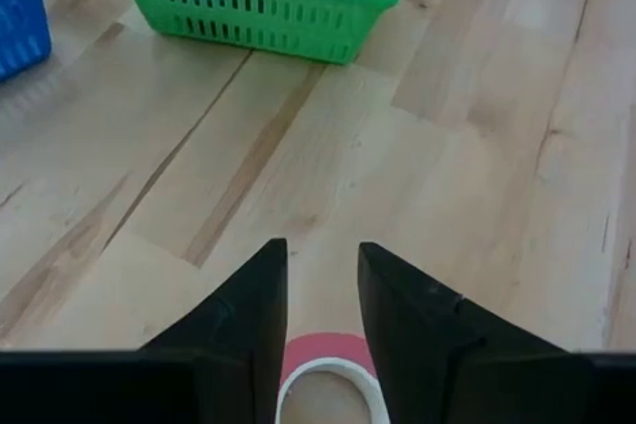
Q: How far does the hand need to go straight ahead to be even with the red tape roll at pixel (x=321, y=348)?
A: ~40 millimetres
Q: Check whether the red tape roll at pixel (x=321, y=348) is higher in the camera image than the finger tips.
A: no
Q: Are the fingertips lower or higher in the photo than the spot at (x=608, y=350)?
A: higher
